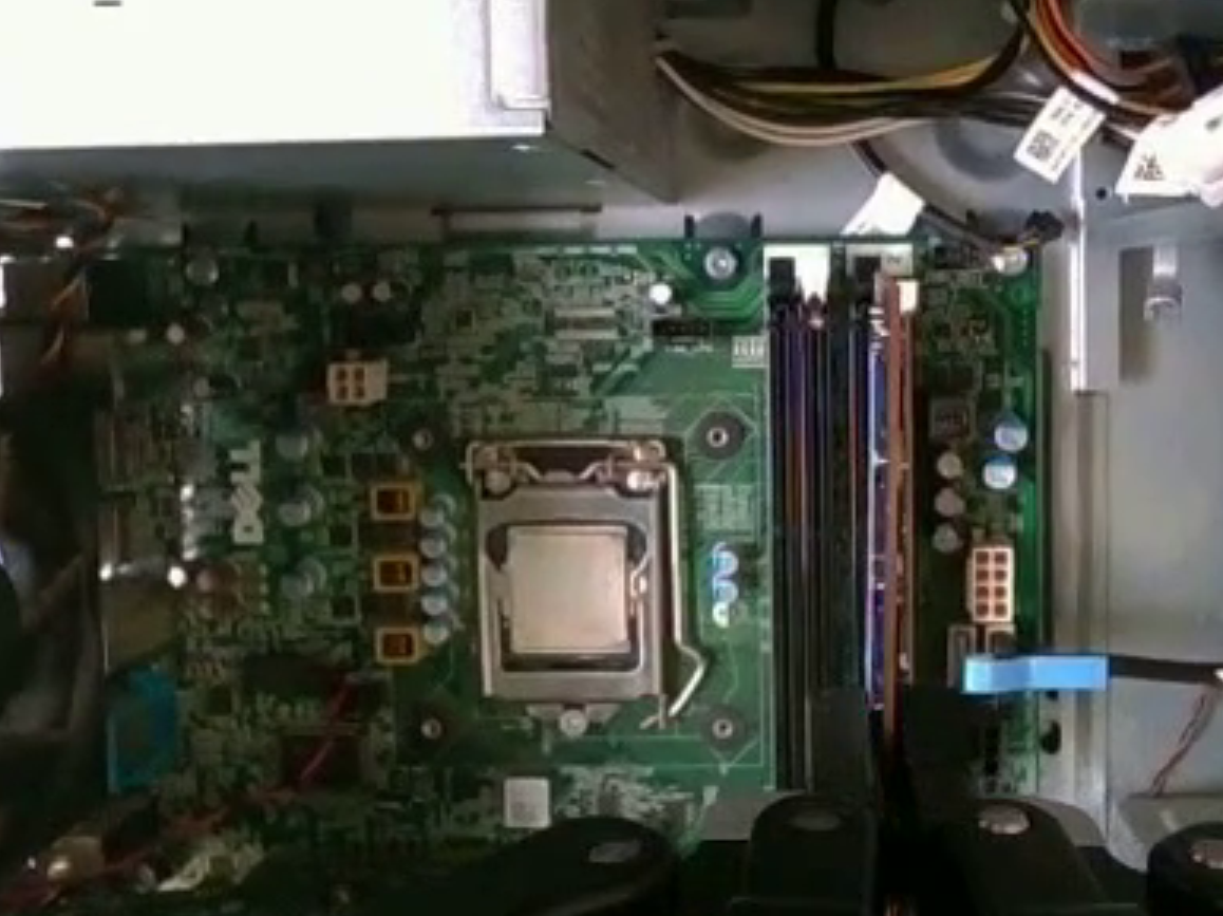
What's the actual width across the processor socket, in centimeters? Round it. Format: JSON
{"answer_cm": 5}
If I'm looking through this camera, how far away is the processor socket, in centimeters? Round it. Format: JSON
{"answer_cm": 31}
